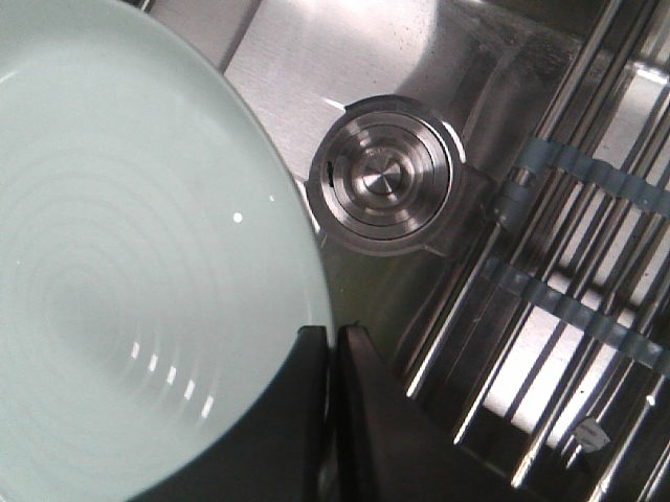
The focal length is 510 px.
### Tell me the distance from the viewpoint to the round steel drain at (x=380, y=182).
I'd estimate 16.7 inches.

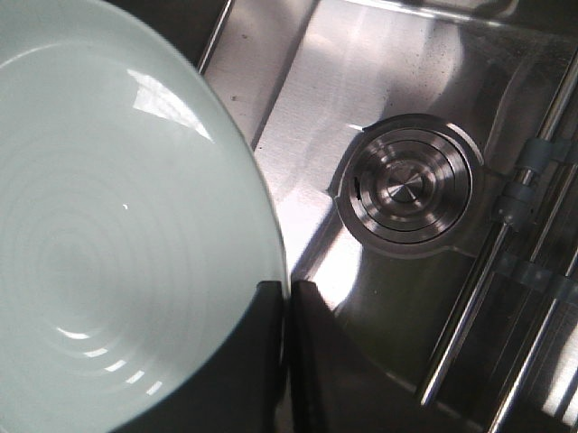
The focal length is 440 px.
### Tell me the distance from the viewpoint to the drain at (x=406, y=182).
I'd estimate 16.0 inches.

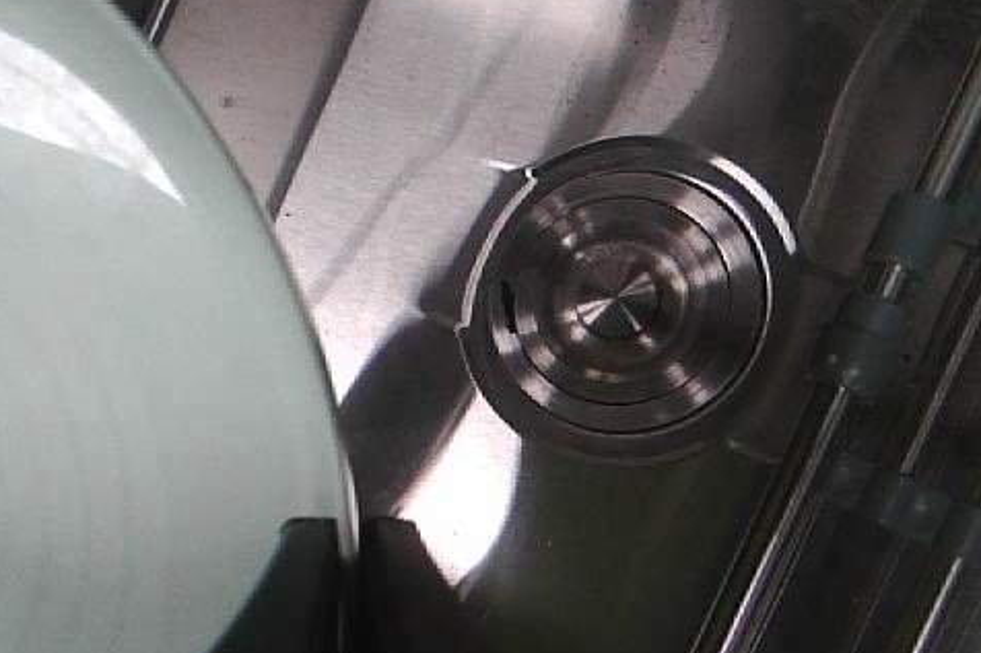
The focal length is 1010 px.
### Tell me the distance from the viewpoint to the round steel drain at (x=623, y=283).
I'd estimate 16.0 inches.

